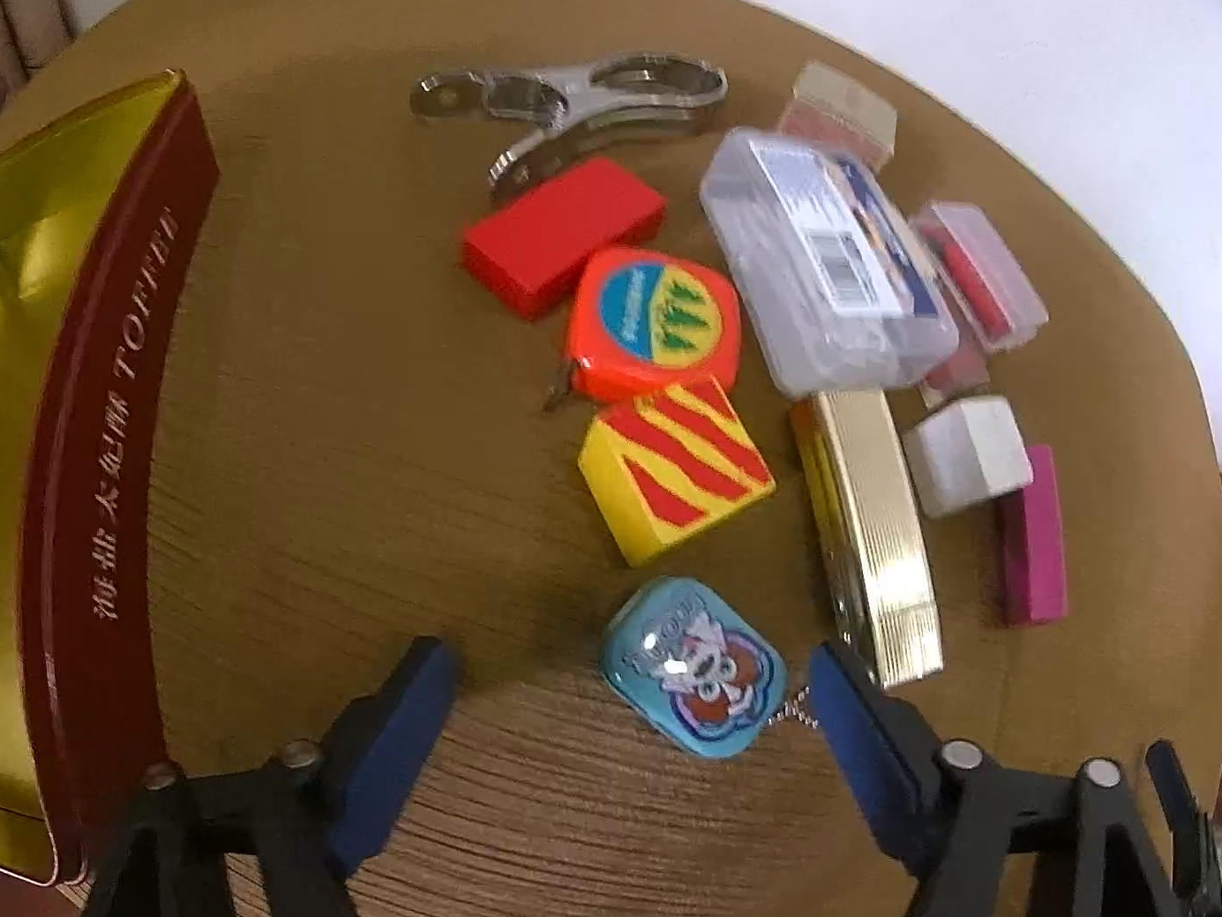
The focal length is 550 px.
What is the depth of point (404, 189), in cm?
13.2
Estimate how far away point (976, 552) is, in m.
0.141
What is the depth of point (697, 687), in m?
0.098
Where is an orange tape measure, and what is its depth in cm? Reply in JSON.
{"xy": [654, 324], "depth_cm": 11.6}
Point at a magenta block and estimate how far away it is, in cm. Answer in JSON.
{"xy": [1033, 540], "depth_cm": 13.7}
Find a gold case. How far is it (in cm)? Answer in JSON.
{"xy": [874, 522], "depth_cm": 11.7}
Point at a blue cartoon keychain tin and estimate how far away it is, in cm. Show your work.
Pixel: (695, 692)
Opposite edges: (644, 720), (741, 619)
Size in pixels = √((741 - 644)² + (720 - 619)²) = 140 px
Real size ≈ 2.7 cm
Depth = focal length × real size / size in pixels = 550 × 2.7 / 140 = 10.6 cm
